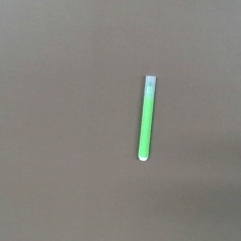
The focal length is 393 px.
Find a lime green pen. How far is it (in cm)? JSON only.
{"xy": [145, 117], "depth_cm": 59.3}
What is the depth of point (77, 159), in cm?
61.4
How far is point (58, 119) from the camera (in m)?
0.603
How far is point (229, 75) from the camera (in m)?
0.589
